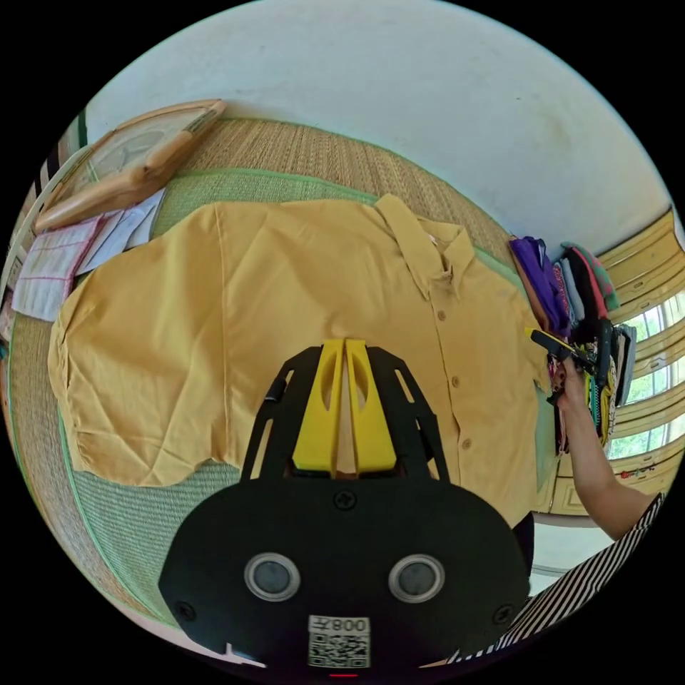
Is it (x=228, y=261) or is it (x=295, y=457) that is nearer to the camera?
(x=295, y=457)

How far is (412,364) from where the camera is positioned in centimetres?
29.0

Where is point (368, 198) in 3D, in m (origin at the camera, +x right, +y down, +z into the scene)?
(0.045, -0.311, 0.344)

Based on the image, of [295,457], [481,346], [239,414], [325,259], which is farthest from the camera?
[481,346]

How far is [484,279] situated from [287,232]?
47.7 cm

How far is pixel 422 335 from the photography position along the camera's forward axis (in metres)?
0.309

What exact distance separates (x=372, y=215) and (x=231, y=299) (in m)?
0.278

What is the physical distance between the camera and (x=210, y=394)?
0.171 meters

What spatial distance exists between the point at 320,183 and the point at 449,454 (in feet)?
1.776

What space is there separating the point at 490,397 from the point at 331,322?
364mm

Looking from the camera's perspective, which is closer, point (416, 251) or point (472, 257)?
point (416, 251)

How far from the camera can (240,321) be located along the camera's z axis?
20.5 cm

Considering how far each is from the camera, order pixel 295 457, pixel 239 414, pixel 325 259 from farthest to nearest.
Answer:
pixel 325 259 → pixel 239 414 → pixel 295 457

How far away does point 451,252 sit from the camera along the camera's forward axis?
36.7cm

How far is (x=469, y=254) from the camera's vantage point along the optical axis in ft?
1.273

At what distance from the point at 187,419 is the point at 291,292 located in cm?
18.6

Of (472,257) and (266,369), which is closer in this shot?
(266,369)

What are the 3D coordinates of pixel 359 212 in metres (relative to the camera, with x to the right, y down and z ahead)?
(0.022, -0.240, 0.305)

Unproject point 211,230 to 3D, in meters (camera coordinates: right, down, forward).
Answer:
(-0.179, -0.156, 0.202)

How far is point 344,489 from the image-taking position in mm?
49

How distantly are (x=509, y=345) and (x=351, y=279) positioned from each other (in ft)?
1.503

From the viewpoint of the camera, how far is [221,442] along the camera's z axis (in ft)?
0.547

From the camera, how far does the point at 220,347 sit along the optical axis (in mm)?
188
